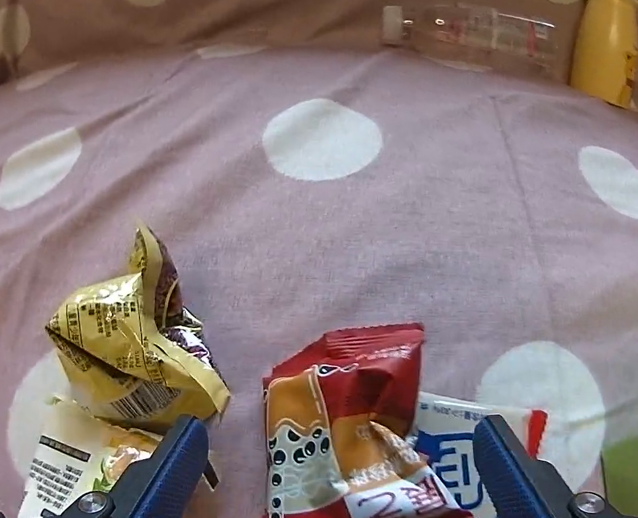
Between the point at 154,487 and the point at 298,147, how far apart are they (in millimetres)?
192

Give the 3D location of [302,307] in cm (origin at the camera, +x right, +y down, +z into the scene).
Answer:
(-0.7, 2.0, 17.2)

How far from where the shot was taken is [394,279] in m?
0.180

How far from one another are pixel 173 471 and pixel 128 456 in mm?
34

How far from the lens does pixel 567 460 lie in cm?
13.0

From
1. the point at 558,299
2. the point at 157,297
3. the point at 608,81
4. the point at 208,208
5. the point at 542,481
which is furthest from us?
the point at 608,81

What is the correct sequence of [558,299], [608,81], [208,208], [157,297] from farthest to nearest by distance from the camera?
[608,81] > [208,208] > [558,299] > [157,297]

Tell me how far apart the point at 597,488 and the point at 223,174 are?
23.8 centimetres

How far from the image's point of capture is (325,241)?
0.630 ft

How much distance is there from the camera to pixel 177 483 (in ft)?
0.283

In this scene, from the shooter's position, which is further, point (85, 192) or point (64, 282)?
point (85, 192)

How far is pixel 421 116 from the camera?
253 millimetres

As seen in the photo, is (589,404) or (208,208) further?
(208,208)

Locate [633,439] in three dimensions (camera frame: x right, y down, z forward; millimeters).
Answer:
(142, 77, 130)

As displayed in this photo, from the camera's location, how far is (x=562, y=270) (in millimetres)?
184

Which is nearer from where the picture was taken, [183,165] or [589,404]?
[589,404]

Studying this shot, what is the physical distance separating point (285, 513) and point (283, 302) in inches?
3.47

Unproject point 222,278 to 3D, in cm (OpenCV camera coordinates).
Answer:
(-4.3, 0.8, 18.0)

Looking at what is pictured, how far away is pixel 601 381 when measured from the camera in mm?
149

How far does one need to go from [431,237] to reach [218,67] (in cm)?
21.8

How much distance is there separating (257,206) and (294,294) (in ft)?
0.177

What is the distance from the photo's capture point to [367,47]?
0.322 metres

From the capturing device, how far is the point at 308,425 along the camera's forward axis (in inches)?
4.65
